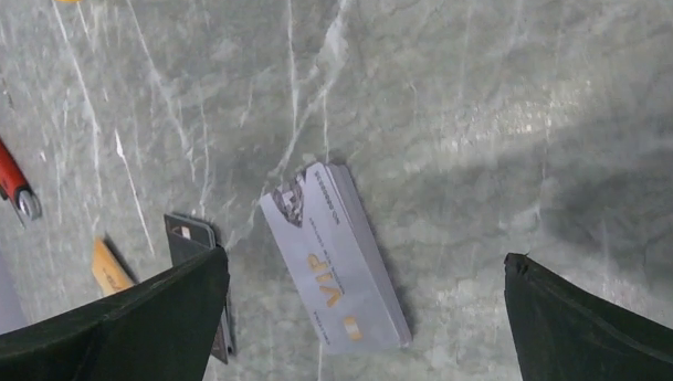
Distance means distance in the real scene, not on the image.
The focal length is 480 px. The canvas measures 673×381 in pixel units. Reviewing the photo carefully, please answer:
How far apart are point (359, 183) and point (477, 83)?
71 millimetres

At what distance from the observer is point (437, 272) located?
0.192 meters

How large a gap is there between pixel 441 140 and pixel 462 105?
0.016m

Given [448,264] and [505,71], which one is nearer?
[505,71]

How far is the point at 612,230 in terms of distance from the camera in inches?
5.50

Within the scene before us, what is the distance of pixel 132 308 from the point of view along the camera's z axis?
0.099 m

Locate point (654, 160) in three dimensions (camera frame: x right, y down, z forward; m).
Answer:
(0.090, -0.009, 0.127)

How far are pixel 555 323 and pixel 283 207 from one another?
156 mm

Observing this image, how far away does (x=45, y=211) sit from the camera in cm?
53.8

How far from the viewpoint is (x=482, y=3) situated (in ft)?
0.499

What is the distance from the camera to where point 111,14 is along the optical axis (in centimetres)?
32.7

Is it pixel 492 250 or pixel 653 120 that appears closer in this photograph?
pixel 653 120

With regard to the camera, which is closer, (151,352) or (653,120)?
(151,352)

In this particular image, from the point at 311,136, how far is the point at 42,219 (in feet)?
1.502

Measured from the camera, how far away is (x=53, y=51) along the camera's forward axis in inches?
16.10

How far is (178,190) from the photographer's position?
1.065ft

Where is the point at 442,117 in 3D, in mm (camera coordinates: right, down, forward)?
(39, -27, 173)

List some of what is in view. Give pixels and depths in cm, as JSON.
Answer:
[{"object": "silver-grey card", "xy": [336, 260], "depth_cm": 21.8}]
